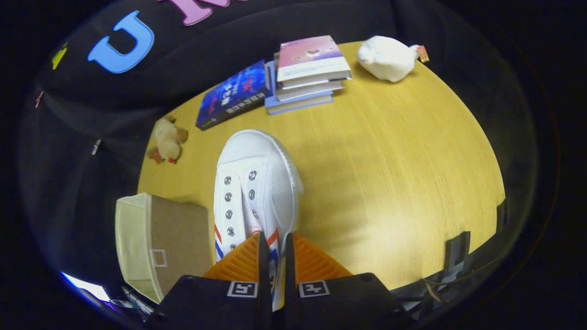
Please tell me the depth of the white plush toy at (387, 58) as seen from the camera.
271mm.
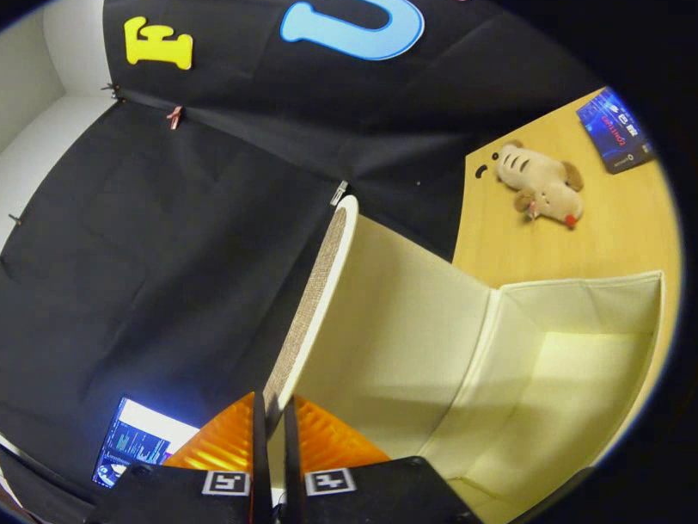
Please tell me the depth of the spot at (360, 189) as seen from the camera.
1048mm.
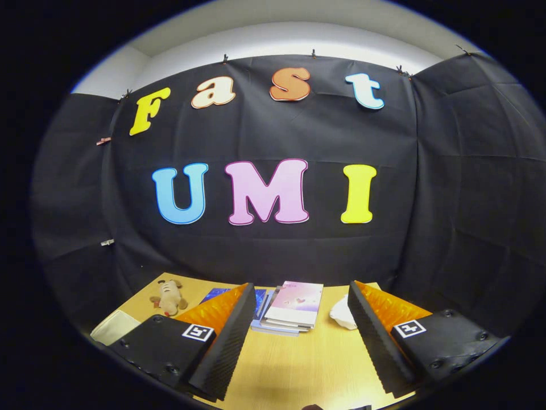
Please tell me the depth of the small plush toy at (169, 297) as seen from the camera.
620mm.
